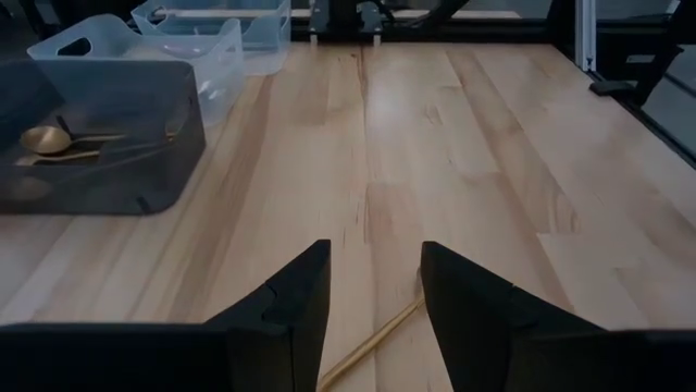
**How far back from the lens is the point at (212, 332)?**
roughly 3.5 cm

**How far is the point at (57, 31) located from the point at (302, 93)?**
roughly 280.0 cm

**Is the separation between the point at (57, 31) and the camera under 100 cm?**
no

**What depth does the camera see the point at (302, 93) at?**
roughly 47.2 cm

